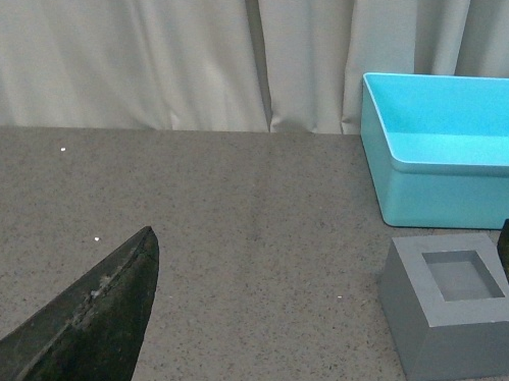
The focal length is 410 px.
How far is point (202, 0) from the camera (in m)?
0.563
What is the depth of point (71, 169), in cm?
57.1
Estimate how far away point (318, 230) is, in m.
0.481
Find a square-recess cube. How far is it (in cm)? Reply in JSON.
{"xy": [454, 303], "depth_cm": 30.4}
